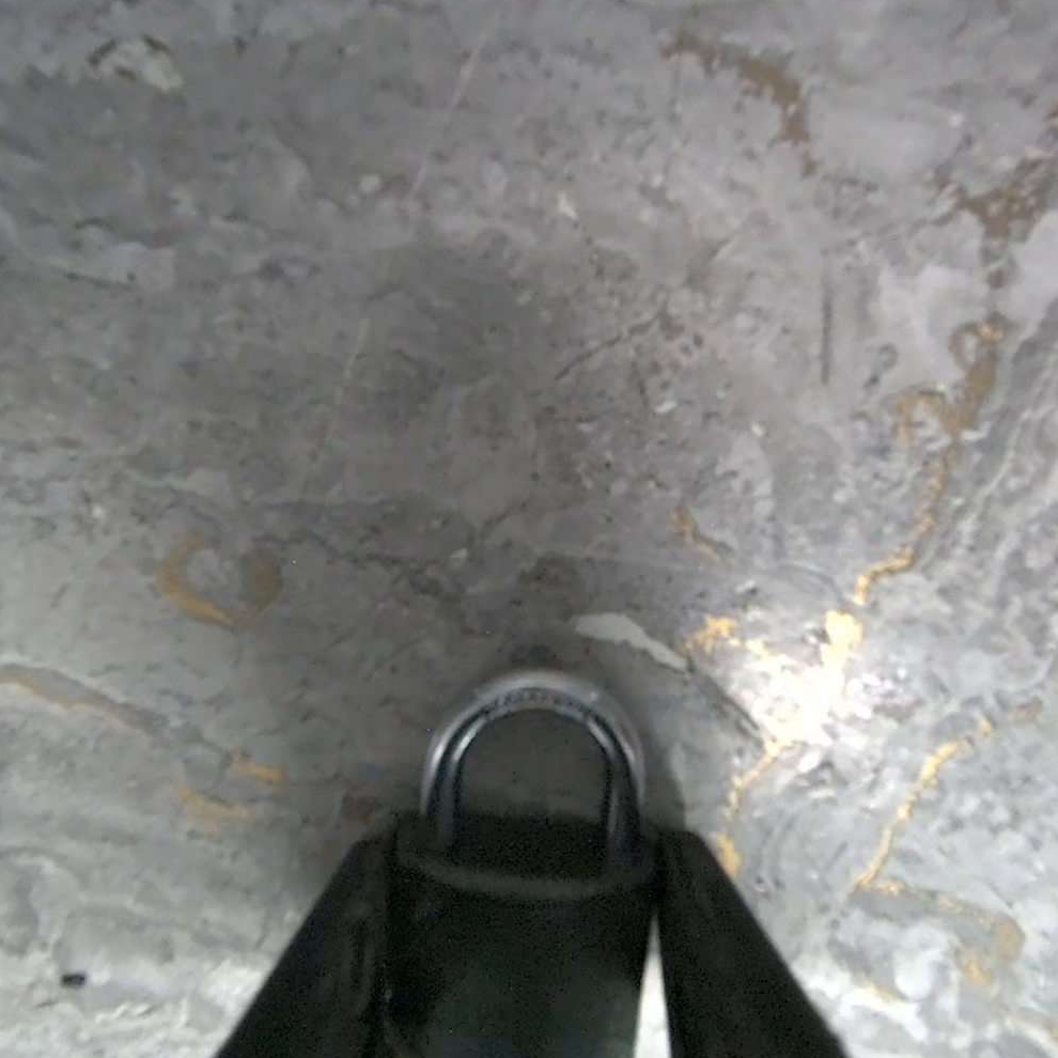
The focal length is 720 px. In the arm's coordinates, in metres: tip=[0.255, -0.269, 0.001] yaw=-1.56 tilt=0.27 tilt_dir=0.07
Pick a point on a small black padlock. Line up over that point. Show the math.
Small black padlock: pixel (526, 962)
Where the gripper would land: (522, 889)
Offset right in the image ≈ 0.001 m
Offset up in the image ≈ 0.001 m
Image right, in the arm's axes = (cos(yaw), sin(yaw)) = (cos(-1.56), sin(-1.56)) = (0.011, -1.000)
Image up, in the arm's axes = (-sin(yaw), cos(yaw)) = (1.000, 0.011)
Move = offset right × image right + offset up × image up = 0.001 × (0.011, -1.000) + 0.001 × (1.000, 0.011) = (0.001, -0.001) m
Target = tip + move = (0.255, -0.269) + (0.001, -0.001) = (0.256, -0.270) m
Distance to move = √(0.001² + (-0.001)²) = 0.001 m
Already lined up (within 0.02 m)? 0.001 < 0.02, so yes
